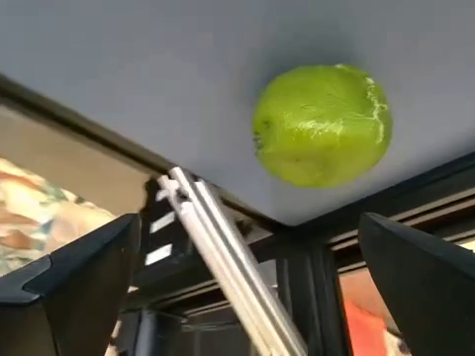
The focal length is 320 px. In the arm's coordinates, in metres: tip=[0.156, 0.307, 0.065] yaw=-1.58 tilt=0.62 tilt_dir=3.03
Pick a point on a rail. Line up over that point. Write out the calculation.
Rail: pixel (210, 248)
Spot straight below the gripper: (262, 135)
Error right in the image: about -0.024 m
Error up in the image: about -0.092 m
Image right, in the arm's axes = (cos(yaw), sin(yaw)) = (cos(-1.58), sin(-1.58)) = (-0.009, -1.000)
Image up, in the arm's axes = (-sin(yaw), cos(yaw)) = (1.000, -0.009)
Move = error right * image right + error up * image up = -0.024 * (-0.009, -1.000) + (-0.092) * (1.000, -0.009) = (-0.092, 0.025) m
Goal = tip + move = (0.156, 0.307) + (-0.092, 0.025) = (0.064, 0.332) m
Length of the move = sqrt((-0.092)^2 + 0.025^2) = 0.095 m
Lined up to begin with (within 0.02 m)? 0.095 >= 0.02, so no
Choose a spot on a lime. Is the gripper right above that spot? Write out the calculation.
Lime: pixel (323, 123)
Spot straight below the gripper: (262, 135)
Error right in the image: about 0.021 m
Error up in the image: about 0.012 m
Image right, in the arm's axes = (cos(yaw), sin(yaw)) = (cos(-1.58), sin(-1.58)) = (-0.009, -1.000)
Image up, in the arm's axes = (-sin(yaw), cos(yaw)) = (1.000, -0.009)
Move = error right * image right + error up * image up = 0.021 * (-0.009, -1.000) + 0.012 * (1.000, -0.009) = (0.012, -0.021) m
Goal = tip + move = (0.156, 0.307) + (0.012, -0.021) = (0.168, 0.286) m
Length of the move = sqrt(0.012^2 + (-0.021)^2) = 0.024 m
Lined up (within 0.02 m)? 0.024 >= 0.02, so no
